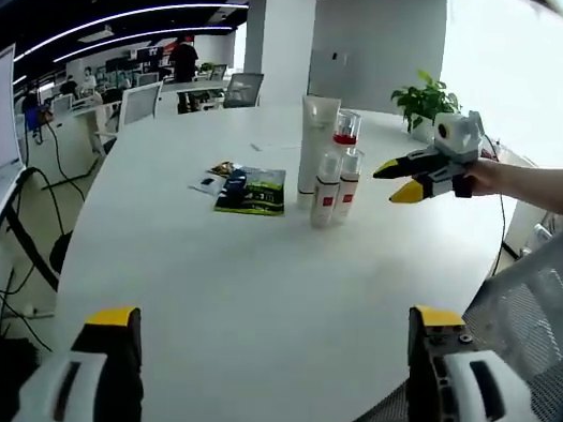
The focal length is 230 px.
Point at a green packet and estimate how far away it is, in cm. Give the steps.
Position in the image: (252, 190)
Edge pixels: (222, 188), (283, 193)
Apparent span = √((283 - 222)² + (193 - 188)²) = 61 px
Actual span ≈ 11.5 cm
Depth = focal length · actual span / apparent span = 230 · 11.5 / 61 = 43.4 cm
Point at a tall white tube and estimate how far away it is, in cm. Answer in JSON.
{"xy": [321, 109], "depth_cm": 29.3}
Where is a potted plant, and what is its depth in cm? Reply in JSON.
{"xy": [420, 104], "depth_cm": 82.8}
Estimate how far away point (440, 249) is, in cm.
31.9
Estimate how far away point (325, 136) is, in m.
0.32
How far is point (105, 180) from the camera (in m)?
0.43
